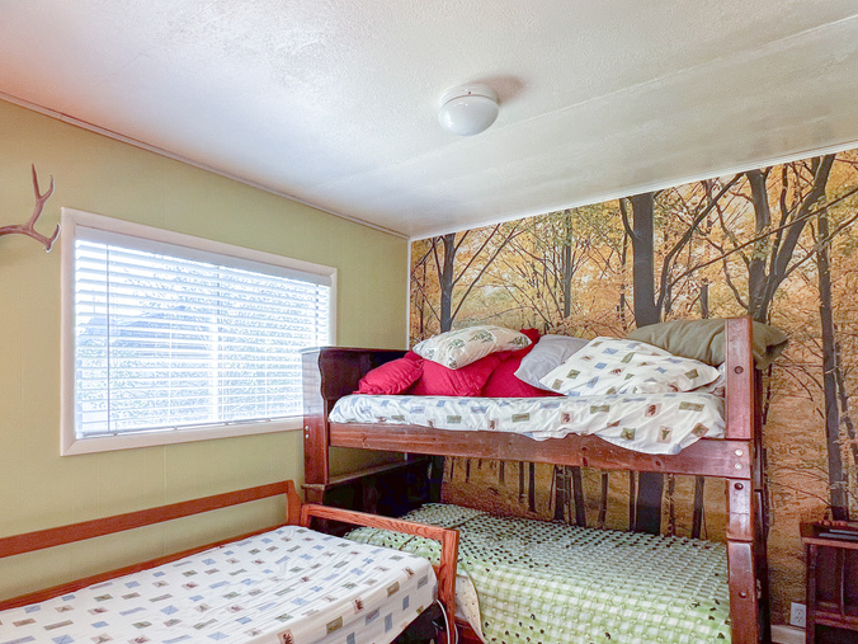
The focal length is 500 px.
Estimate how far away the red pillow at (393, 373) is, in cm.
283.6
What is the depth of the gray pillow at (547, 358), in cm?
257.8
